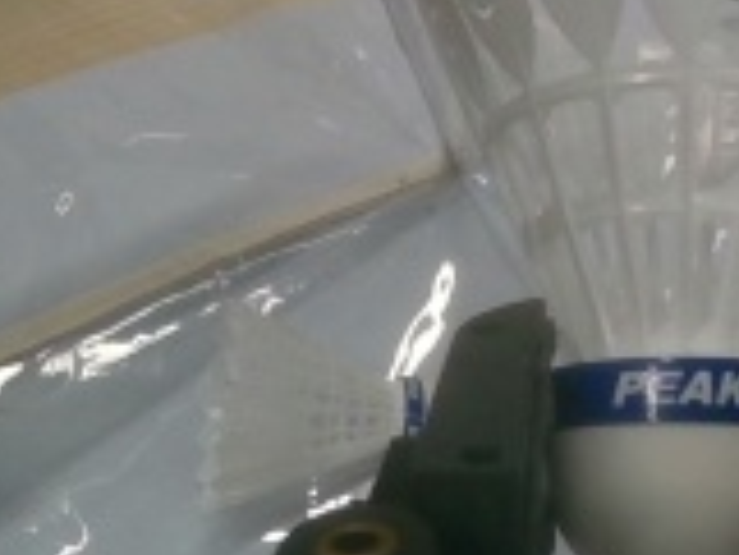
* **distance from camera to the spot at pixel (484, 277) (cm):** 35.4
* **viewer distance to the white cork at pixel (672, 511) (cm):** 8.5
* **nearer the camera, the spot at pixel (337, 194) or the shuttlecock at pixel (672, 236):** shuttlecock at pixel (672, 236)
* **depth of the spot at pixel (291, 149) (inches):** 14.9
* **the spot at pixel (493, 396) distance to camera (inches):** 3.4
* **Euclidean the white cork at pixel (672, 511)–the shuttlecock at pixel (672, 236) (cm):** 2.5
